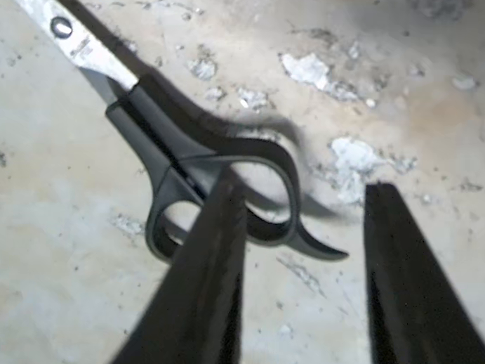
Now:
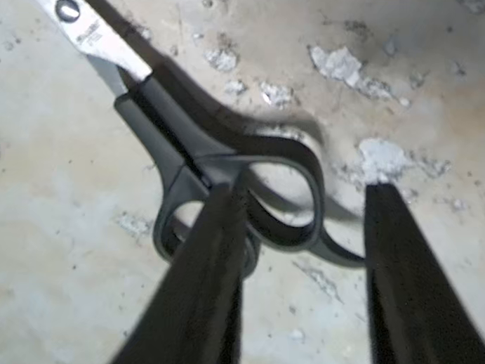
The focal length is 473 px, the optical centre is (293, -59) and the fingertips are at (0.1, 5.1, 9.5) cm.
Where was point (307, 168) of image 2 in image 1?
[283, 167]
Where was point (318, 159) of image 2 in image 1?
[293, 159]
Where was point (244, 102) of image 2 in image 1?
[224, 107]
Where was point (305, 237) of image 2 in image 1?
[283, 232]
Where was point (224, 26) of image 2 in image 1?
[202, 37]
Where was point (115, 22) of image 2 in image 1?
[104, 37]
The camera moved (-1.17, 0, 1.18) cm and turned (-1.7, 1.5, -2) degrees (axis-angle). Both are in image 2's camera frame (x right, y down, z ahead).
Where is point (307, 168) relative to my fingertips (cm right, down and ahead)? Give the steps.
In image 1: (283, 167)
Lens distortion: small
With the camera's turn undone = (283, 167) rotated by (1.7, -1.5, 2) degrees = (263, 150)
Disparity in x = 263 - 307 = -44 px
Pixels from centre = 263 - 293 = -30 px
Depth = (focal length * move right - pixels from centre * move ahead) / disparity = (473 * (-1.17) - (-30) * 1.18) / (-44) = (-553.41 - (-35.4)) / (-44) = -518.01 / (-44) = 11.8 cm
Right of the camera ~ 0.3 cm
Down from the camera ~ 5.3 cm
From the fingertips = (right, down, depth) - fingertips = (0.3, 5.3, 11.8) - (0.1, 5.1, 9.5) = (0.2, 0.2, 2.3) cm
Would closing now pinch that exact spot? no
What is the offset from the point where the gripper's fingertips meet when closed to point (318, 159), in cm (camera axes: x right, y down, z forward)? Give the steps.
In image 1: (293, 159)
Lens distortion: small
With the camera's turn undone = (293, 159) rotated by (1.7, -1.5, 2) degrees = (273, 142)
Disparity in x = 273 - 318 = -45 px
Pixels from centre = 273 - 293 = -20 px
Depth = (focal length * move right - pixels from centre * move ahead) / disparity = (473 * (-1.17) - (-20) * 1.18) / (-45) = (-553.41 - (-23.6)) / (-45) = -529.81 / (-45) = 11.8 cm
Right of the camera ~ 0.6 cm
Down from the camera ~ 5.1 cm
From the fingertips = (right, down, depth) - fingertips = (0.6, 5.1, 11.8) - (0.1, 5.1, 9.5) = (0.5, 0.0, 2.3) cm
Would closing now pinch that exact spot? no
